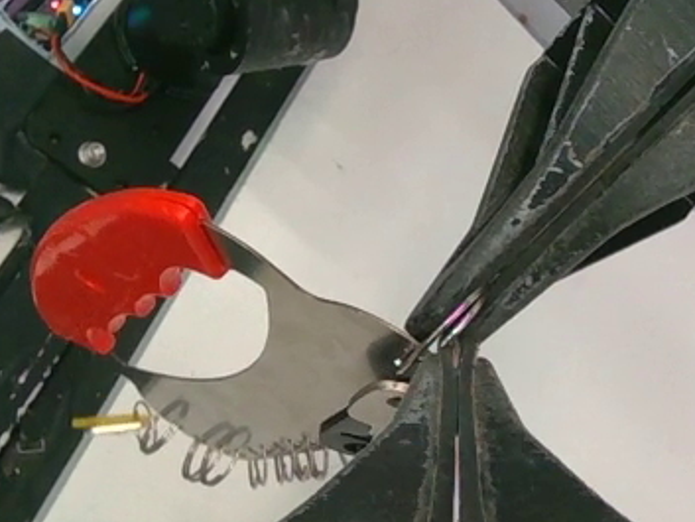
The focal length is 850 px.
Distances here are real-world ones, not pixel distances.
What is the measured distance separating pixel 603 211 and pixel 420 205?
0.472 m

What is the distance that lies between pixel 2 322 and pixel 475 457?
399 mm

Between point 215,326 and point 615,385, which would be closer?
point 215,326

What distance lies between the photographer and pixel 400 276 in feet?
1.954

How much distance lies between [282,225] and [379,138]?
0.107m

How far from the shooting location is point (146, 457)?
0.478m

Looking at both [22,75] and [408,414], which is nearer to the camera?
[408,414]

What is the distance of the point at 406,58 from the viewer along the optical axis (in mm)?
640

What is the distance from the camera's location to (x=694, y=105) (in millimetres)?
138

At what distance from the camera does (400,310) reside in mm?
590

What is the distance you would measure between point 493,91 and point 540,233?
55.7 centimetres

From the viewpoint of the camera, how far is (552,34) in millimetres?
779

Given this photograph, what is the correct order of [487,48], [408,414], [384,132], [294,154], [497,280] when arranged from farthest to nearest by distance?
[487,48]
[384,132]
[294,154]
[497,280]
[408,414]

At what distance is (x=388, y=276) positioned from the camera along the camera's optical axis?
590 mm

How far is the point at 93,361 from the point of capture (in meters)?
0.472

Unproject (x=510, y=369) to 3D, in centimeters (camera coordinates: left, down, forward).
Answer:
(-12.5, 8.2, 63.6)

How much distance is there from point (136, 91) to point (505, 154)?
356 millimetres

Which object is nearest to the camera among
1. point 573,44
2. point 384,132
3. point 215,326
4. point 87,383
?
point 573,44

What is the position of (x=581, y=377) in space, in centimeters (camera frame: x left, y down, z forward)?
(-19.3, 9.6, 67.9)

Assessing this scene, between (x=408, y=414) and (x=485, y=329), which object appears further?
(x=485, y=329)

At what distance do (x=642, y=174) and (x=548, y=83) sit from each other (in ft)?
0.180

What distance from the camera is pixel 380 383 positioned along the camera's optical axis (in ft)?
0.598

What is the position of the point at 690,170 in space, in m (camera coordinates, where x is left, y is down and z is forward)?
(-0.060, -0.016, 0.141)
